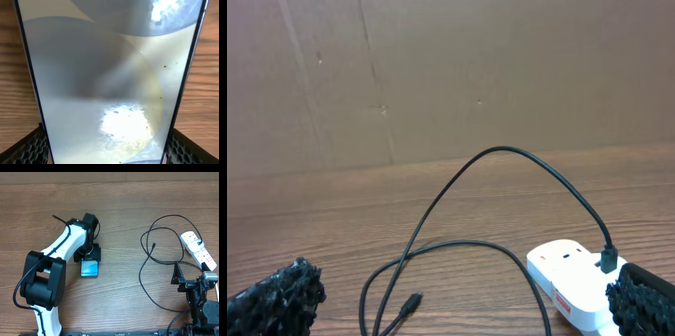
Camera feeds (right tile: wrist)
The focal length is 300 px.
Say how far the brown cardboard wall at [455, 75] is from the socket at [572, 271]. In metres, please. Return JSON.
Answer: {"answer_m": 0.427}
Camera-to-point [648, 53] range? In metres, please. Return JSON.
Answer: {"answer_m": 0.533}
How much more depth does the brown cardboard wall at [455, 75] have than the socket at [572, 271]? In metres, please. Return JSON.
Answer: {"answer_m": 0.319}
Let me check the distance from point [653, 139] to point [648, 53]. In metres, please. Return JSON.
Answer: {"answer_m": 0.175}
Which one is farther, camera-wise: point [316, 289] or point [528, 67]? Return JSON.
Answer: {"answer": "point [528, 67]"}
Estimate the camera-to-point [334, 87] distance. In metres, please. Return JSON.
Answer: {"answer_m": 0.605}
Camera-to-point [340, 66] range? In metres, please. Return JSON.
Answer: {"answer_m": 0.588}
